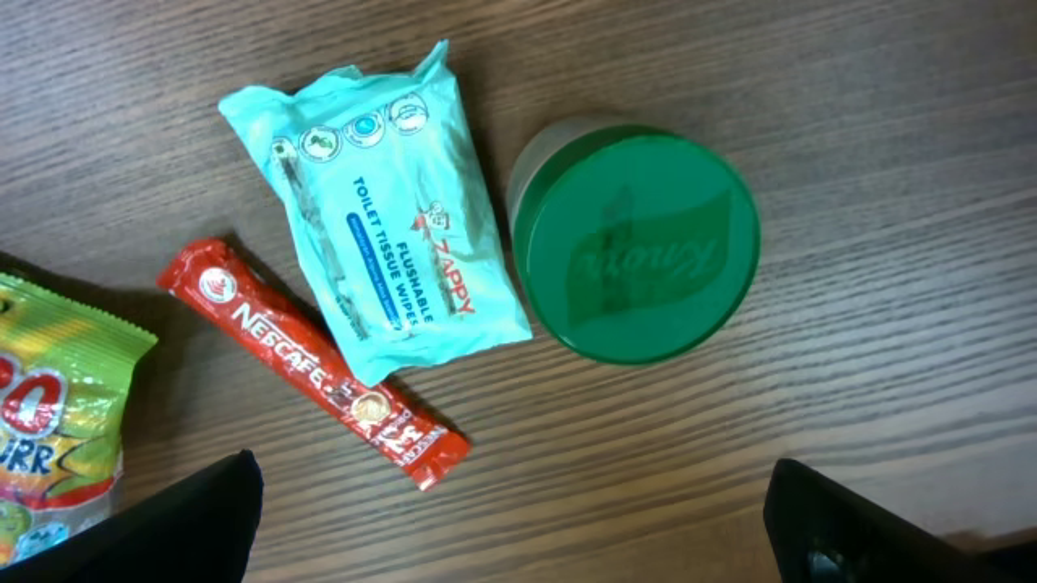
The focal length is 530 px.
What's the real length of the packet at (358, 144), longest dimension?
I'd put the packet at (358, 144) at 116 mm.
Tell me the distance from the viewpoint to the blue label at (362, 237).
The depth is 195 mm.
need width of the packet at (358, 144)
Around 72 mm across.
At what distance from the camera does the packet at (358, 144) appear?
Maybe 180 mm.
